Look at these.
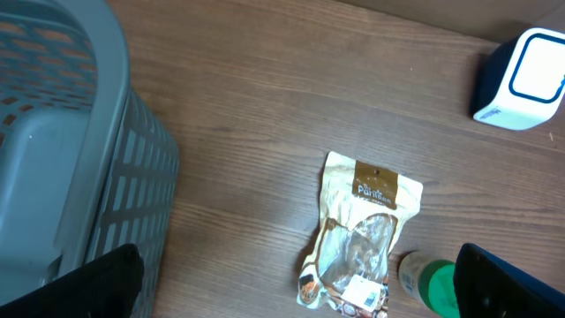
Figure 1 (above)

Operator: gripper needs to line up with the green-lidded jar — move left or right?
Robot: right
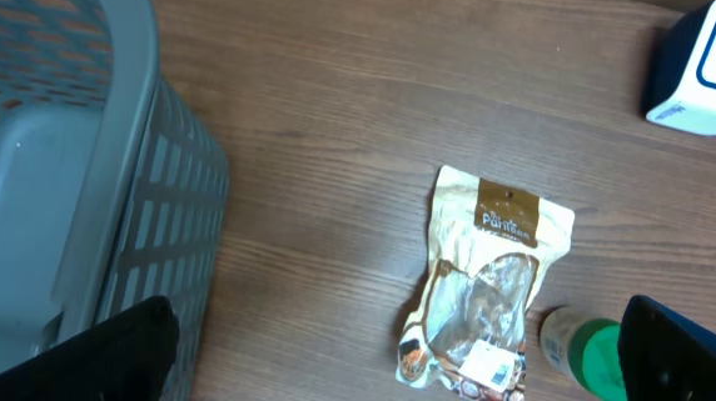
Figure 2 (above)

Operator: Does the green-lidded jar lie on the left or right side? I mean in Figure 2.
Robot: right
